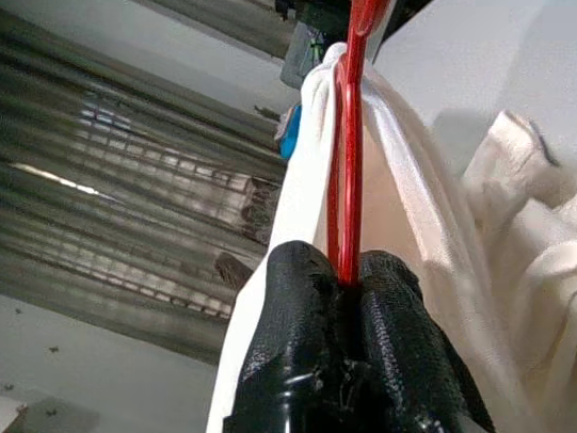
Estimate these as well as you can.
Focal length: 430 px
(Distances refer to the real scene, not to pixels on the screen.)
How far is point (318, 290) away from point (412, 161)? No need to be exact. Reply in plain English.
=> Somewhere around 7 cm.
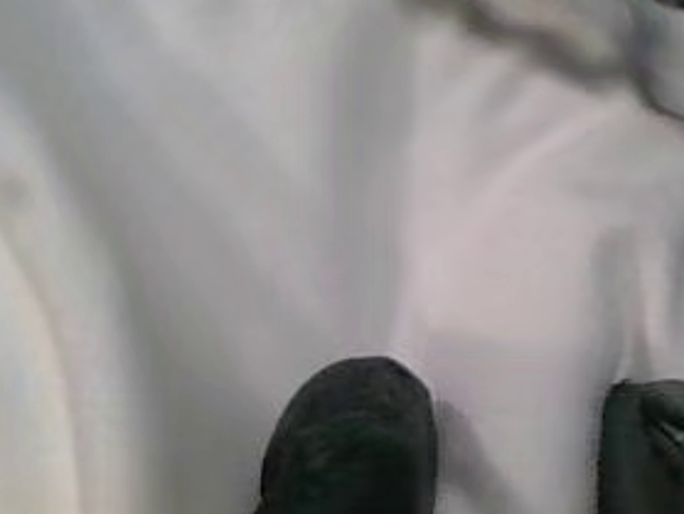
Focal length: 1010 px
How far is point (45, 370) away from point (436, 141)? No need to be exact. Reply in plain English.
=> Somewhere around 5 cm.
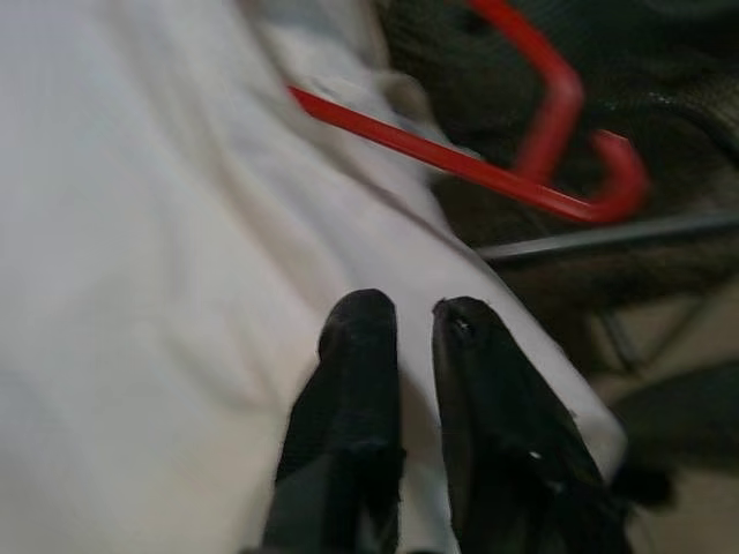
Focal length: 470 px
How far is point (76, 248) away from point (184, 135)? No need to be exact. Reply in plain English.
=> Somewhere around 5 cm.
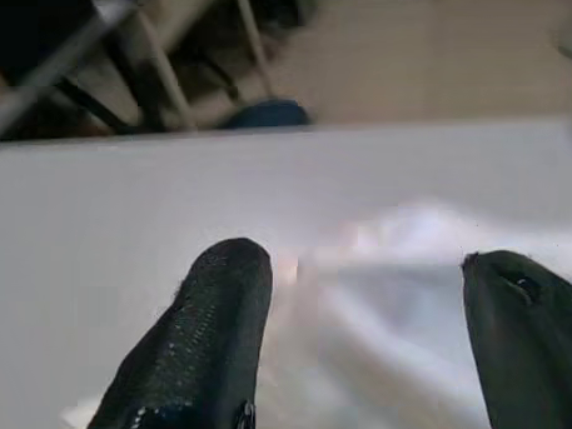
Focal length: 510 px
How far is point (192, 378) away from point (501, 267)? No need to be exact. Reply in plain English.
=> Somewhere around 5 cm.
